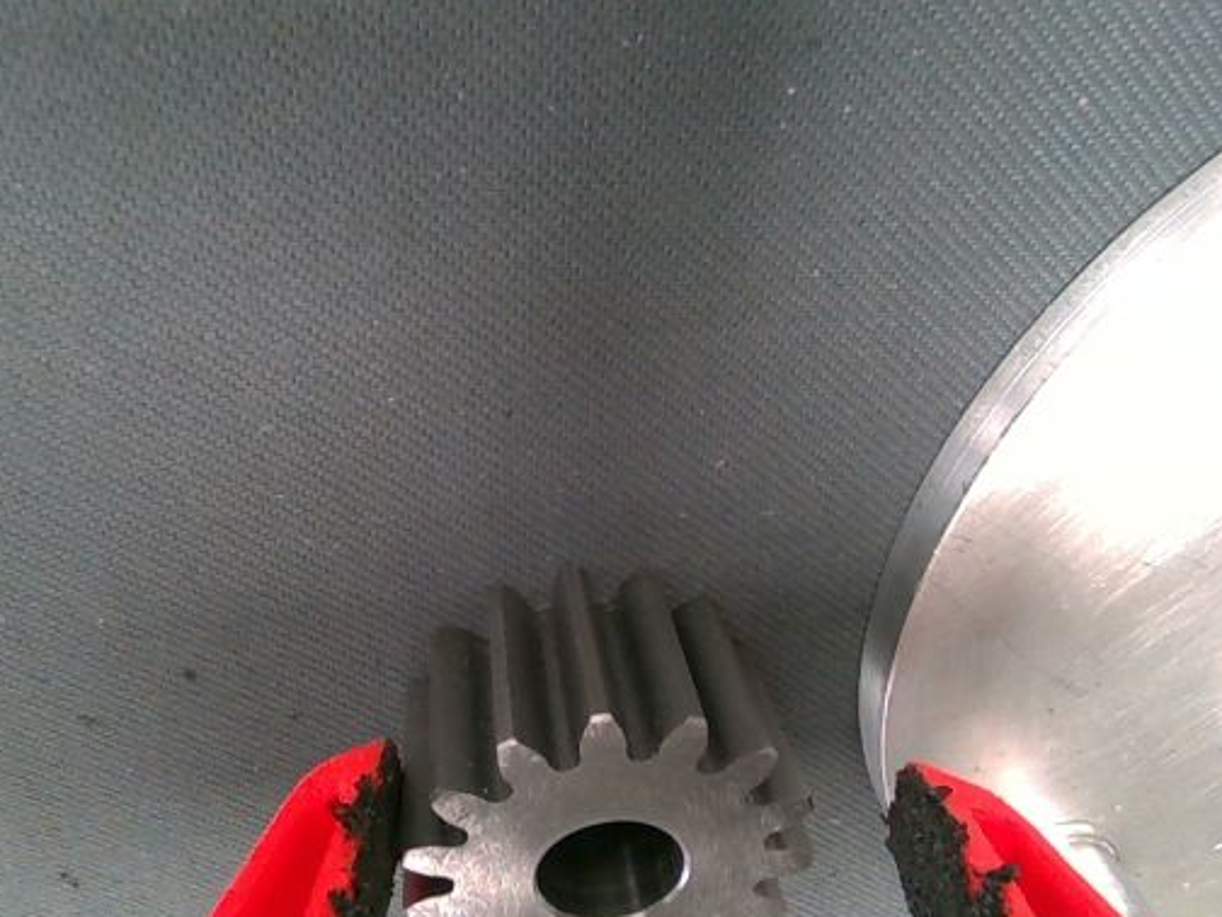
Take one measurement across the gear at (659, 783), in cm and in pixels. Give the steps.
Real size ≈ 3.9 cm
Edges: (406, 783), (798, 783)
Size in pixels = 798 − 406 = 392 px
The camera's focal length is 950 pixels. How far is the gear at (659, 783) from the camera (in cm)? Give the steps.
Distance = focal length × real size / size in pixels = 950 × 3.9 / 392 = 9.5 cm
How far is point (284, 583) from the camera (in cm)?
10.0
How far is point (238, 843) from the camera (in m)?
0.121
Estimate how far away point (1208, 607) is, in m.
0.106
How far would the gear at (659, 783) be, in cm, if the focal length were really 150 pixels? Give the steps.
Distance = focal length × real size / size in pixels = 150 × 3.9 / 392 = 1.5 cm
